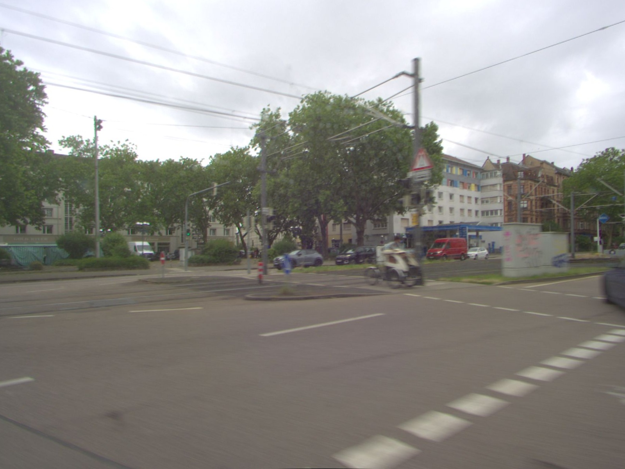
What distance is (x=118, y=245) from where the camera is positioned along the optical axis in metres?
31.7

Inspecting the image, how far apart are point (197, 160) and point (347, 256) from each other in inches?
1632

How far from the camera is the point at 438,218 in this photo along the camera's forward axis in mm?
76678

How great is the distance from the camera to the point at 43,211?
59.4 metres

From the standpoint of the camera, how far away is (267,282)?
49.7 ft

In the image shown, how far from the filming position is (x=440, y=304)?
9308 millimetres

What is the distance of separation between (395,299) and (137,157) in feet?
192

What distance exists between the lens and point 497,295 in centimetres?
1104

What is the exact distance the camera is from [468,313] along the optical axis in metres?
8.27

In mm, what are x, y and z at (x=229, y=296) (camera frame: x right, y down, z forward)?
(-2333, 1689, 10914)

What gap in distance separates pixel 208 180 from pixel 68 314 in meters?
57.1

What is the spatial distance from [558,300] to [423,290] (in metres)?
3.61

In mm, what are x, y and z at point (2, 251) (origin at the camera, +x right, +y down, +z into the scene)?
(-32139, 1750, 40662)

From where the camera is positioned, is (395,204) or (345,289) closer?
(345,289)

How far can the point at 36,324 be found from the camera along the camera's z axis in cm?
728

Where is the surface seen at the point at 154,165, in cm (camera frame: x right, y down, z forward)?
(-2435, -1019, 6026)

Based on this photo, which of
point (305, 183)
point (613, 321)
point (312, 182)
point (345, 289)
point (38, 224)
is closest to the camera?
point (613, 321)

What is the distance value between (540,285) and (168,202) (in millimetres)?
70097

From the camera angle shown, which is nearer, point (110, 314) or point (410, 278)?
point (110, 314)

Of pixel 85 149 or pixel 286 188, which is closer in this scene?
pixel 286 188

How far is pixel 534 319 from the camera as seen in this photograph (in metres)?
7.53

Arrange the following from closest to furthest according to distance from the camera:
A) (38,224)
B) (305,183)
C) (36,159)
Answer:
(305,183), (36,159), (38,224)

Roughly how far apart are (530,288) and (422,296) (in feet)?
15.1
